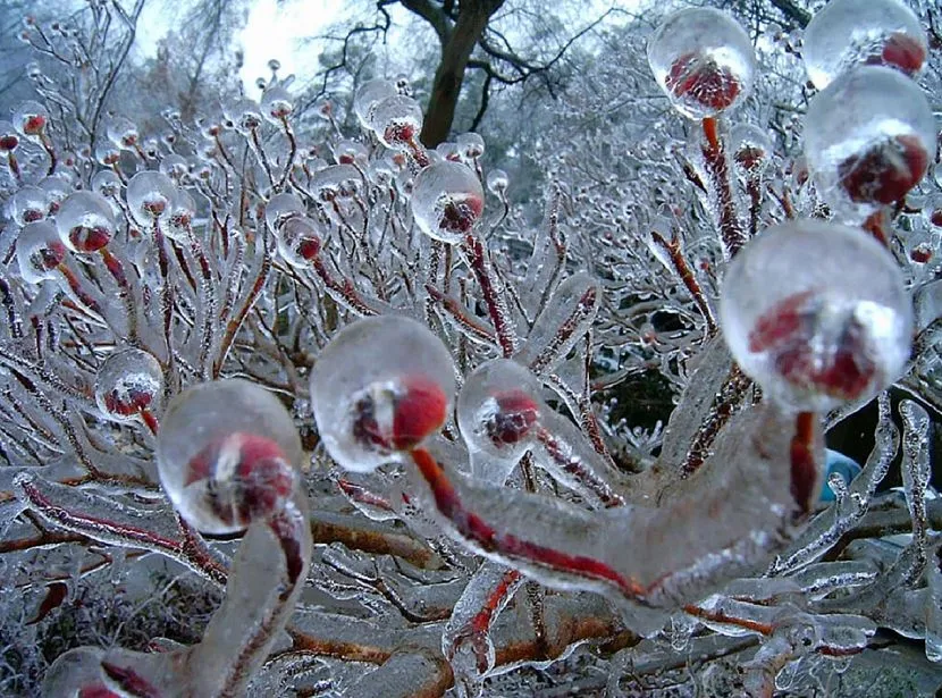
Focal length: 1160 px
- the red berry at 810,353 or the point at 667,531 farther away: point at 667,531
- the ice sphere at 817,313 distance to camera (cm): 9
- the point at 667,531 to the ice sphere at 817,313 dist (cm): 3
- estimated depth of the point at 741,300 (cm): 9
